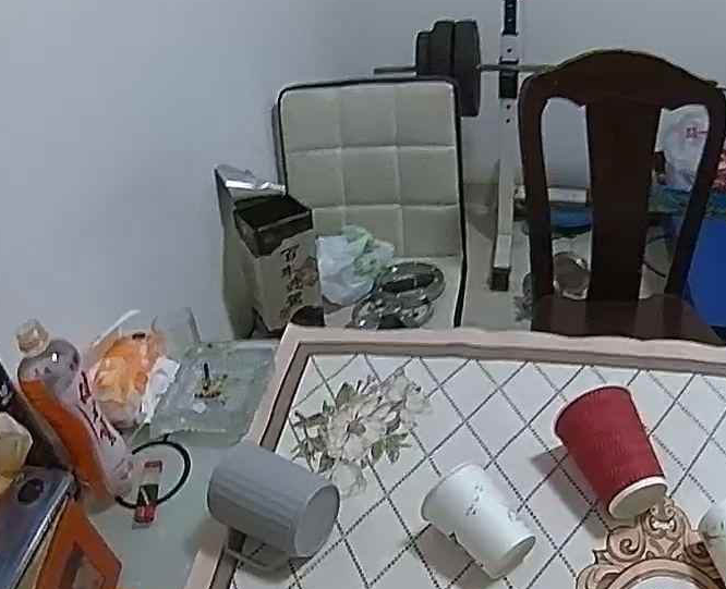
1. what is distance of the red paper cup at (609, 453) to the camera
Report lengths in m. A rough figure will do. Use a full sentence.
The red paper cup at (609, 453) lies at roughly 0.58m from the camera.
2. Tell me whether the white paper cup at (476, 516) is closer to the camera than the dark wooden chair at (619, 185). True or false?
true
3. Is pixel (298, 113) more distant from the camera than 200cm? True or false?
false
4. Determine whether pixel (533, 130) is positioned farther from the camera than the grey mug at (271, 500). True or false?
true
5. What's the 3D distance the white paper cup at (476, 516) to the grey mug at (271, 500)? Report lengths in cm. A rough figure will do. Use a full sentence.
distance from the white paper cup at (476, 516) to the grey mug at (271, 500) is roughly 18cm
